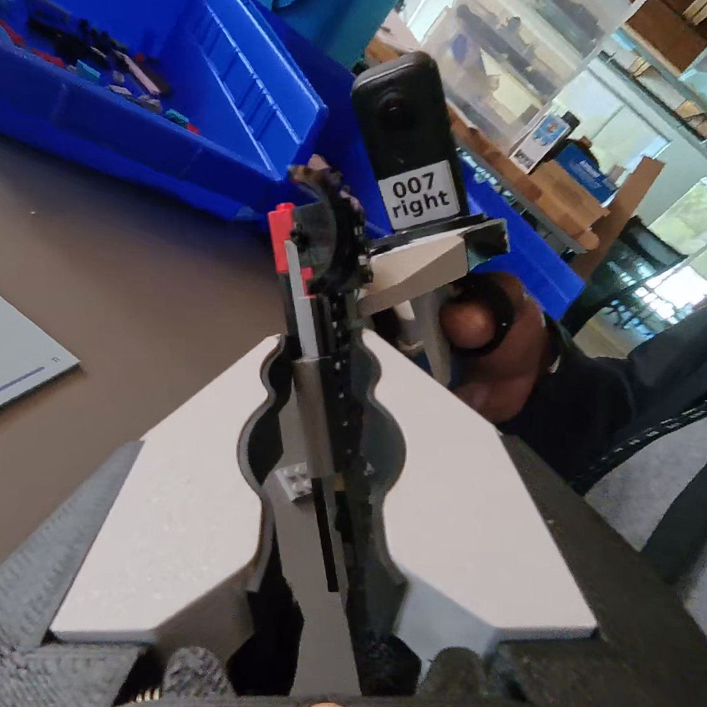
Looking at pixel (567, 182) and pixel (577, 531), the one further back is pixel (567, 182).
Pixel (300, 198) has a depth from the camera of 38 cm.
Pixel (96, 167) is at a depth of 31 cm.
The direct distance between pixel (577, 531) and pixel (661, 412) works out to 29 cm.
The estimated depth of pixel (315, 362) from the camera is 14 cm.
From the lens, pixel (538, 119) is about 161 cm away.
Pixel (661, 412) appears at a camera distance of 33 cm.
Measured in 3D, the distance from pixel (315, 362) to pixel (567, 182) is 164 cm.
